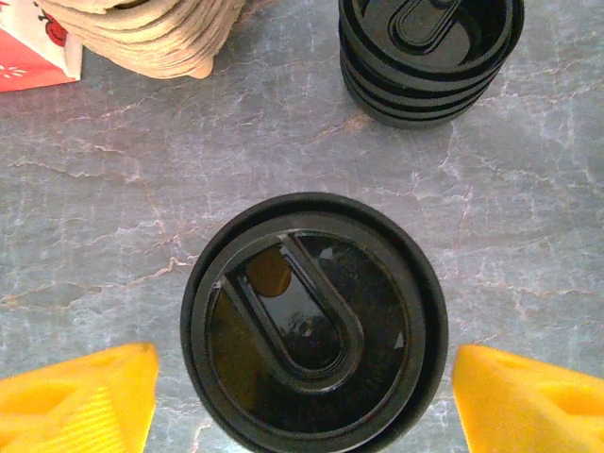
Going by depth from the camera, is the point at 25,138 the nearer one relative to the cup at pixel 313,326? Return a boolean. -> False
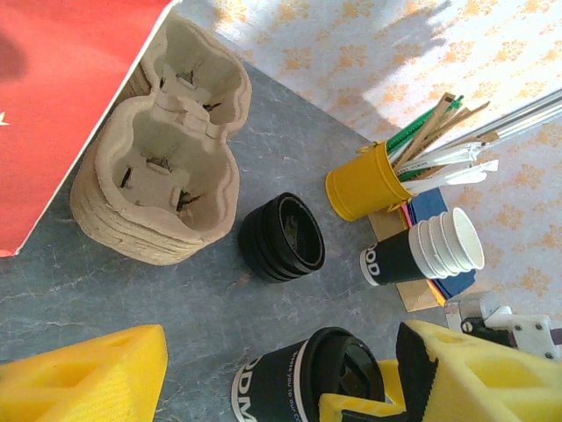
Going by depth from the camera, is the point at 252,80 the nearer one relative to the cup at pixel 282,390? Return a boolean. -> False
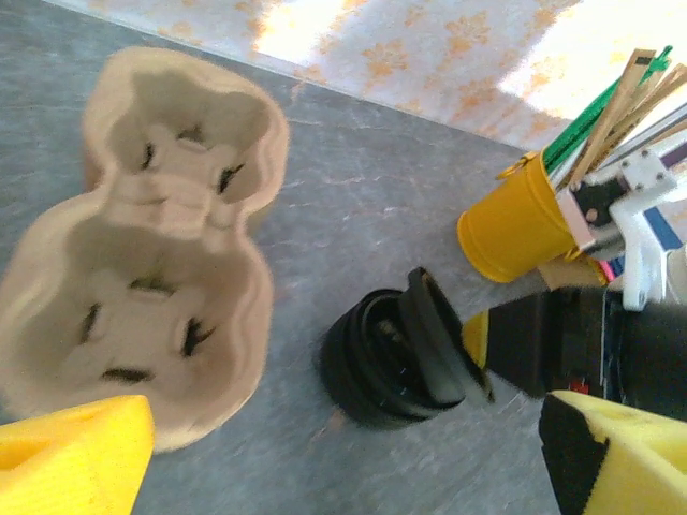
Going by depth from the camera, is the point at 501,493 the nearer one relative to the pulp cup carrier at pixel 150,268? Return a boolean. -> False
